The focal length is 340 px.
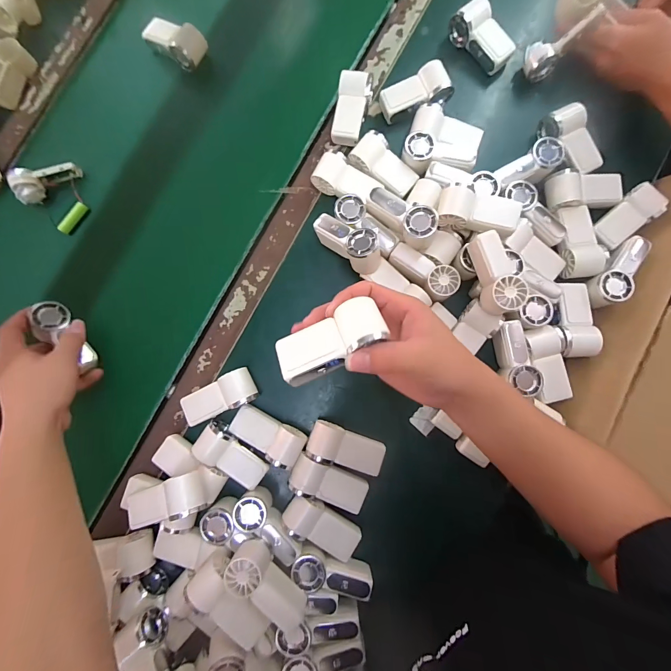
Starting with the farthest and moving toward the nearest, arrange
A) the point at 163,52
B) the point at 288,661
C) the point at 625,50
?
the point at 163,52 → the point at 625,50 → the point at 288,661

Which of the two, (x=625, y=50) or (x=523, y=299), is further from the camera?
(x=625, y=50)

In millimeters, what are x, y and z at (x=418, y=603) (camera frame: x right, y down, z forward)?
(106, 342, 429)

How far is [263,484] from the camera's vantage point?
434 millimetres

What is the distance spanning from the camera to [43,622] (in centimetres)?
28.4

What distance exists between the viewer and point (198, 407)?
16.77 inches

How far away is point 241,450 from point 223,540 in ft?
0.335

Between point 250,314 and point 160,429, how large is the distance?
19.2 centimetres

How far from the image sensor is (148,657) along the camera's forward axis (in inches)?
13.95

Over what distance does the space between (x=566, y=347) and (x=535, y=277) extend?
9.5cm

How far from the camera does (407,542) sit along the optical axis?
450 millimetres

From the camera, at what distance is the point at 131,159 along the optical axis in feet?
1.662

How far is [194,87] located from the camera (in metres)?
0.520

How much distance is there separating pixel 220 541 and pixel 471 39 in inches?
28.21

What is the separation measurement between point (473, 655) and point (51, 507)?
483 millimetres

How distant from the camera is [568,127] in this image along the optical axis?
0.429m

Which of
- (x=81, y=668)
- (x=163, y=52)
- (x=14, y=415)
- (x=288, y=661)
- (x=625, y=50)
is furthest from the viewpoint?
(x=163, y=52)

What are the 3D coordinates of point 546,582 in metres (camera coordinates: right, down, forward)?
(0.231, 0.269, 0.368)

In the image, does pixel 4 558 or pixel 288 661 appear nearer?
pixel 4 558

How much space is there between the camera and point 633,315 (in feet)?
1.320

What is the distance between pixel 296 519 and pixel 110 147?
58.6 cm

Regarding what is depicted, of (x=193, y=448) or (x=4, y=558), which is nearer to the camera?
(x=4, y=558)

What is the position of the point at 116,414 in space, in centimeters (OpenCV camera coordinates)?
(-30.5, 10.9, 46.9)
